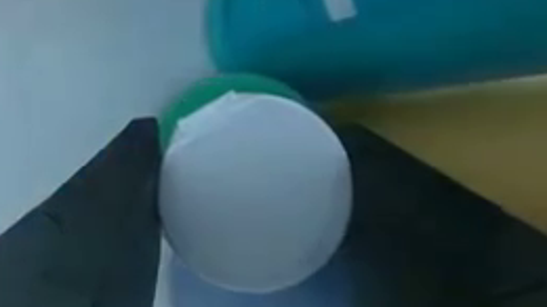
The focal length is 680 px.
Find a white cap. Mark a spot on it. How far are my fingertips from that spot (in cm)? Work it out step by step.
Where the fingertips would meet: at (260, 193), depth: about 10.9 cm
White cap: at (253, 190), depth: about 9.0 cm
Ahead = object depth - fingertip depth = 9.0 - 10.9 = -1.9 cm
Right of the fingertips: about -0.3 cm
Down from the fingertips: about -0.3 cm
Straight-line distance = sqrt(ahead^2 + right^2 + down^2) = sqrt((-1.9)^2 + (-0.3)^2 + (-0.3)^2) = 1.9 cm
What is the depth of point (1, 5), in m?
0.177
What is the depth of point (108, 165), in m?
0.086
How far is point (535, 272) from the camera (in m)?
0.062
